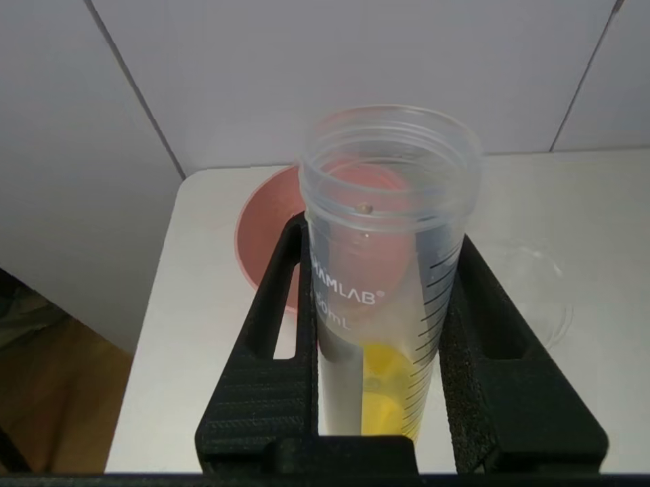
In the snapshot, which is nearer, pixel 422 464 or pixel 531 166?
pixel 422 464

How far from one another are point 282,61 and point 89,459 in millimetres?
1083

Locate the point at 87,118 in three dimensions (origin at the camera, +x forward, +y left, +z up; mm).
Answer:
(428, 232, 123)

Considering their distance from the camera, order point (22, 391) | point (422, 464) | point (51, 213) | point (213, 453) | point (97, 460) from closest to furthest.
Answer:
point (213, 453), point (422, 464), point (51, 213), point (97, 460), point (22, 391)

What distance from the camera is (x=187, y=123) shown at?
432mm

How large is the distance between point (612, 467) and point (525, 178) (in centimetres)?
26.4

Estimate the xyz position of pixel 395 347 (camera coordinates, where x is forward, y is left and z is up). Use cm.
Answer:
(9.9, -1.6, -2.4)

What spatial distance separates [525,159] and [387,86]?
6.95 inches

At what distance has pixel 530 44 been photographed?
35.2 centimetres

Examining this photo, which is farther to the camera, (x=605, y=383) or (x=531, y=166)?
(x=531, y=166)

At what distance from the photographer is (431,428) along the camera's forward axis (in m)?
0.330

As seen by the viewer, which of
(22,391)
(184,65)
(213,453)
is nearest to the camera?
(213,453)

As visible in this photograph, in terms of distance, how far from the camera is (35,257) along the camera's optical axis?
0.686 meters

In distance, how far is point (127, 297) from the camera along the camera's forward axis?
817 millimetres

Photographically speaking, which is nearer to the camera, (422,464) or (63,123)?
(422,464)

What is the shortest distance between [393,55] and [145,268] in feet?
1.737

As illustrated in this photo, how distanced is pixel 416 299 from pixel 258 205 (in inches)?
11.42

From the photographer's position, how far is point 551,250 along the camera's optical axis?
39.7 cm

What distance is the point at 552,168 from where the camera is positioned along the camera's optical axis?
0.446 meters

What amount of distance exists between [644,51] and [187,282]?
1.472 ft

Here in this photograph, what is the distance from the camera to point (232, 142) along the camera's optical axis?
0.453 metres

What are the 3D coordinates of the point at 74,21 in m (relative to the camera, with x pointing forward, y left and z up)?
(0.342, 0.197, 0.174)

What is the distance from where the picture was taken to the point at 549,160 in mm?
451
